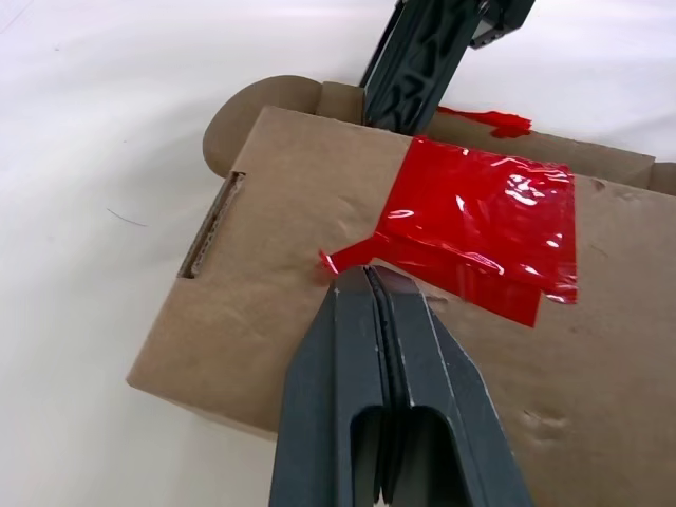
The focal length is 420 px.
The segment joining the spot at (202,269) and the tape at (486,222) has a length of 75mm.
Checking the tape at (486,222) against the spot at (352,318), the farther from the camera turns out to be the tape at (486,222).
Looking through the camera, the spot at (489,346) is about 95mm away.
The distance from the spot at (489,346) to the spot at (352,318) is 42mm.
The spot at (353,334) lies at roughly 67mm from the camera.
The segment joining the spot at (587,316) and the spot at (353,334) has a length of 65mm.
